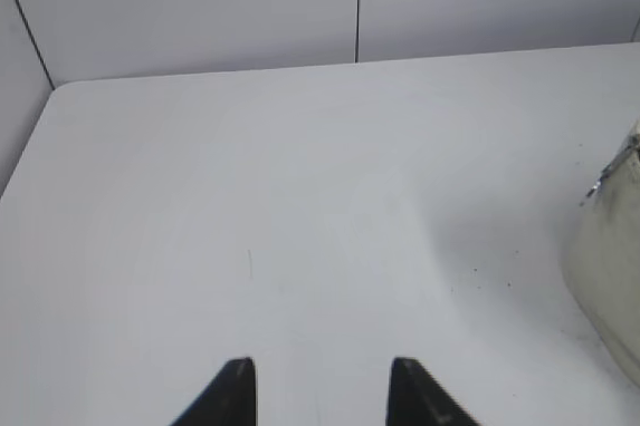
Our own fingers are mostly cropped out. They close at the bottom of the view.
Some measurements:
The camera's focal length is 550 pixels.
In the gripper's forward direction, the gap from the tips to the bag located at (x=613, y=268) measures 243mm.
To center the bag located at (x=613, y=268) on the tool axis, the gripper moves 200mm right and 68mm down.
